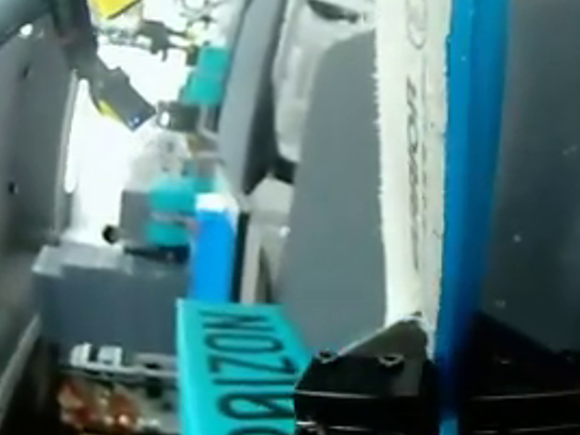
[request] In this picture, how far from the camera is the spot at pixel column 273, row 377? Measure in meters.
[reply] around 0.490 meters
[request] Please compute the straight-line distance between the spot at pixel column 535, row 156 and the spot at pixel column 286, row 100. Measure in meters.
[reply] around 1.076 meters
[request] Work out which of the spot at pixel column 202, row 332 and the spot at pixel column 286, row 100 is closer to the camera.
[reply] the spot at pixel column 202, row 332
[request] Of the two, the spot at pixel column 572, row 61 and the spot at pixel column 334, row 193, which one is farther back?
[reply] the spot at pixel column 334, row 193
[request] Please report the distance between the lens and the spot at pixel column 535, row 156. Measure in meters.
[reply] around 0.217 meters
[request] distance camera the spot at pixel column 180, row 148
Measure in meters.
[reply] around 5.143 meters
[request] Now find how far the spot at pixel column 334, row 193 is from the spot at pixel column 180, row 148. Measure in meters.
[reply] around 4.868 meters
